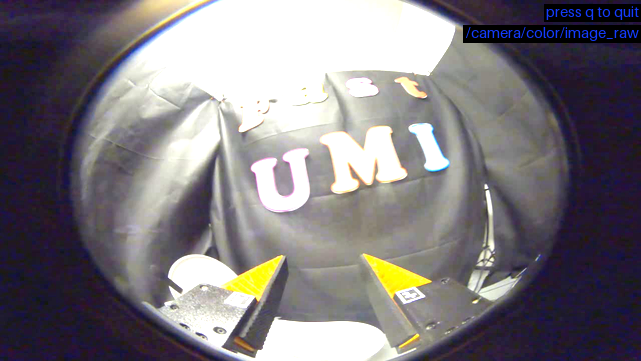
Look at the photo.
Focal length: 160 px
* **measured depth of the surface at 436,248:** 20.9 inches
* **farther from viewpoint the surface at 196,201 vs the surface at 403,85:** the surface at 403,85
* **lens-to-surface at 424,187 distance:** 24.5 inches
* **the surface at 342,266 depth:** 22.2 inches
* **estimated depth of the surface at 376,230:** 23.4 inches
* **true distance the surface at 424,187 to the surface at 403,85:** 34.3 inches
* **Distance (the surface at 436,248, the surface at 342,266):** 16.9 inches
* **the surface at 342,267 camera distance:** 22.1 inches
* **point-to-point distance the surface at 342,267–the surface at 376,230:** 8.7 inches
